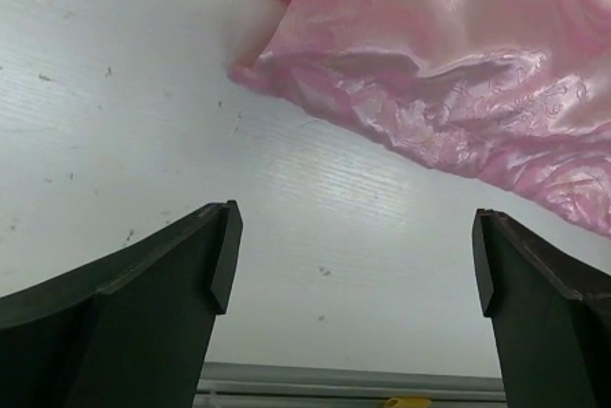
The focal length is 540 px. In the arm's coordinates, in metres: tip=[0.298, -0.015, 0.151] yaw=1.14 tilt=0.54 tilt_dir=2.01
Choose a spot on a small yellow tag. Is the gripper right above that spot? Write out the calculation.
Small yellow tag: pixel (405, 403)
Where the gripper would land: (267, 79)
Gap right in the picture ≈ 0.094 m
Gap up in the picture ≈ -0.302 m
Picture right, in the arm's axes = (cos(yaw), sin(yaw)) = (cos(1.14), sin(1.14)) = (0.418, 0.909)
Picture up, in the arm's axes = (-sin(yaw), cos(yaw)) = (-0.909, 0.418)
Move = gap right · picture right + gap up · picture up = 0.094 · (0.418, 0.909) + (-0.302) · (-0.909, 0.418) = (0.314, -0.041) m
Target = tip + move = (0.298, -0.015) + (0.314, -0.041) = (0.612, -0.056) m
Distance to move = √(0.314² + (-0.041)²) = 0.317 m
Lined up (within 0.02 m)? 0.317 ≥ 0.02, so no
